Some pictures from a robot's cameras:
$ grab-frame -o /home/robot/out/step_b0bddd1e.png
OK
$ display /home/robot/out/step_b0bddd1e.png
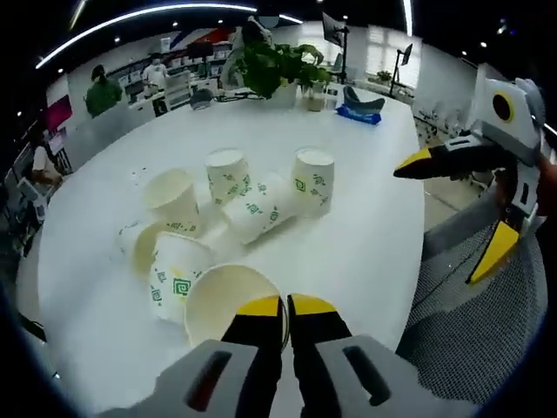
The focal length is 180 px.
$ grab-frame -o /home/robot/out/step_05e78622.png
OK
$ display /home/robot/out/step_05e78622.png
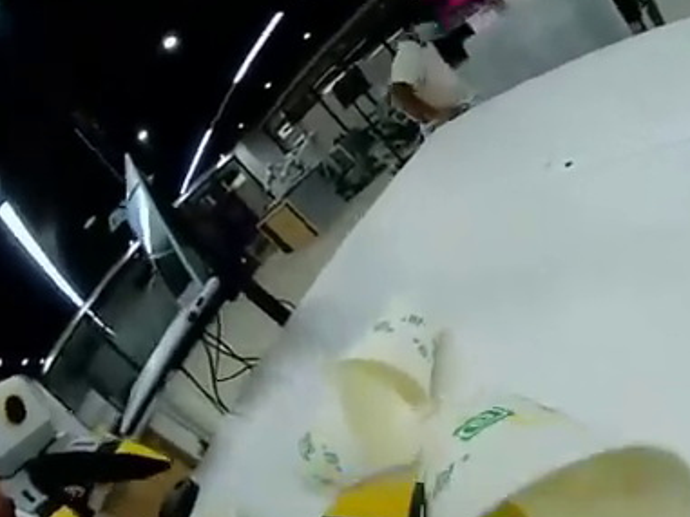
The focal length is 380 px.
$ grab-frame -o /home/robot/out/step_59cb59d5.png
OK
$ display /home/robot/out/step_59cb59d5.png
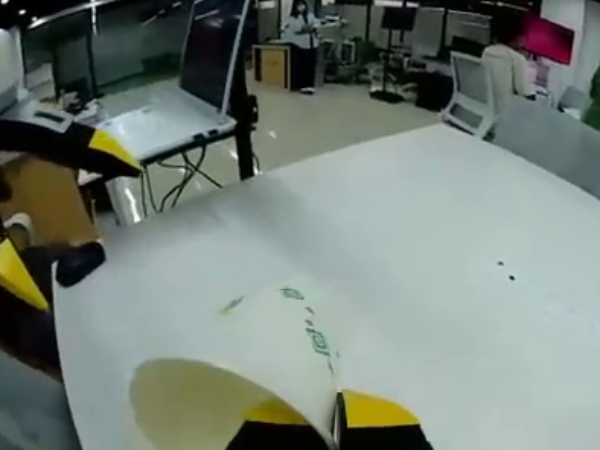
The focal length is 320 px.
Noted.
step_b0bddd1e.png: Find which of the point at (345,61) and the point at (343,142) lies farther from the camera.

The point at (345,61)

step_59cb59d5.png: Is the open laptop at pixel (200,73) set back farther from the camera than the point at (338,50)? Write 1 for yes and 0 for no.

0

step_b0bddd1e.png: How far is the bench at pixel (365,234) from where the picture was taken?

250 mm

